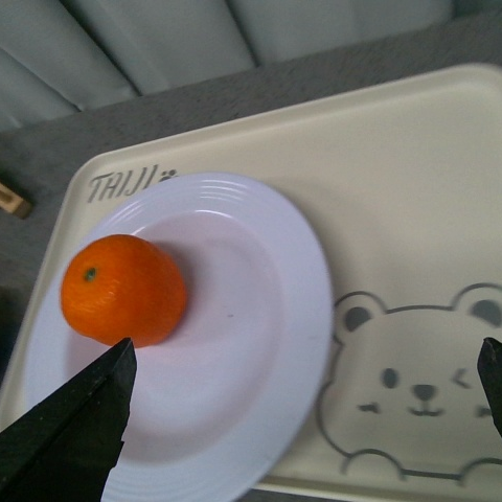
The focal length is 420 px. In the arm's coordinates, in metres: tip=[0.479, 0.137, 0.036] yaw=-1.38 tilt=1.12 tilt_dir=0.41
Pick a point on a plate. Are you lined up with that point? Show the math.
Plate: at (225, 392)
Going straight down, the gripper lands at: (390, 435)
Gap right in the image ≈ -0.095 m
Gap up in the image ≈ 0.029 m
Image right, in the arm's axes = (cos(yaw), sin(yaw)) = (cos(-1.38), sin(-1.38)) = (0.190, -0.982)
Image up, in the arm's axes = (-sin(yaw), cos(yaw)) = (0.982, 0.190)
Move = gap right × image right + gap up × image up = -0.095 × (0.190, -0.982) + 0.029 × (0.982, 0.190) = (0.010, 0.099) m
Goal = tip + move = (0.479, 0.137) + (0.010, 0.099) = (0.489, 0.236) m
Length of the move = √(0.010² + 0.099²) = 0.100 m
Lined up (within 0.02 m)? 0.100 ≥ 0.02, so no
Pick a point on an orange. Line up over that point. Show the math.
Orange: at (122, 287)
Going straight down, the gripper lands at: (390, 435)
Gap right in the image ≈ -0.132 m
Gap up in the image ≈ 0.077 m
Image right, in the arm's axes = (cos(yaw), sin(yaw)) = (cos(-1.38), sin(-1.38)) = (0.190, -0.982)
Image up, in the arm's axes = (-sin(yaw), cos(yaw)) = (0.982, 0.190)
Move = gap right × image right + gap up × image up = -0.132 × (0.190, -0.982) + 0.077 × (0.982, 0.190) = (0.051, 0.144) m
Goal = tip + move = (0.479, 0.137) + (0.051, 0.144) = (0.530, 0.281) m
Length of the move = √(0.051² + 0.144²) = 0.153 m
Lined up already (within 0.02 m)? 0.153 ≥ 0.02, so no
